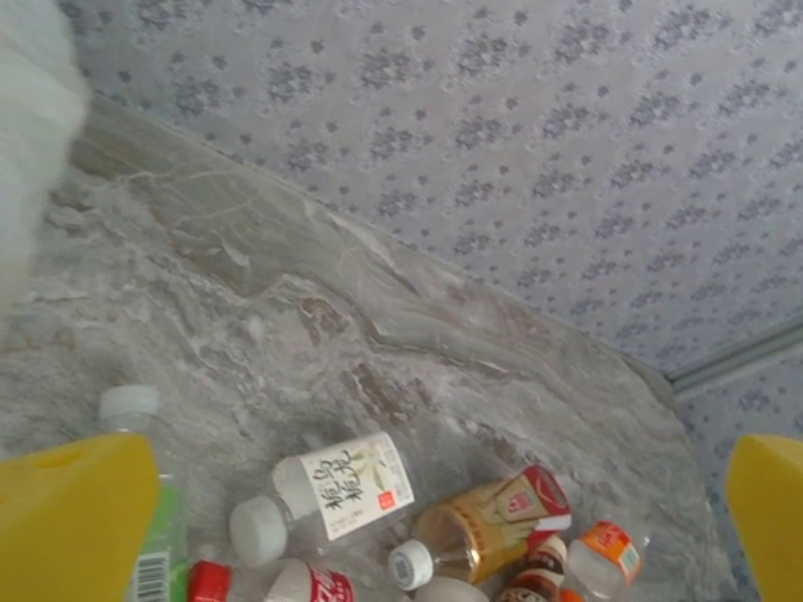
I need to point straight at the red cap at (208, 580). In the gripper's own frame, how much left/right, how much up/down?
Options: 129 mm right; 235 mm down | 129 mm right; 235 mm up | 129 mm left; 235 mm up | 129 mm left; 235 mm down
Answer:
129 mm left; 235 mm down
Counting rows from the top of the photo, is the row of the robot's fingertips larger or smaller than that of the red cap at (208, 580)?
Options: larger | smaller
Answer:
smaller
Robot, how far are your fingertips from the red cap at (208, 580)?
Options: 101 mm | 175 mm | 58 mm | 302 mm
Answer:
302 mm
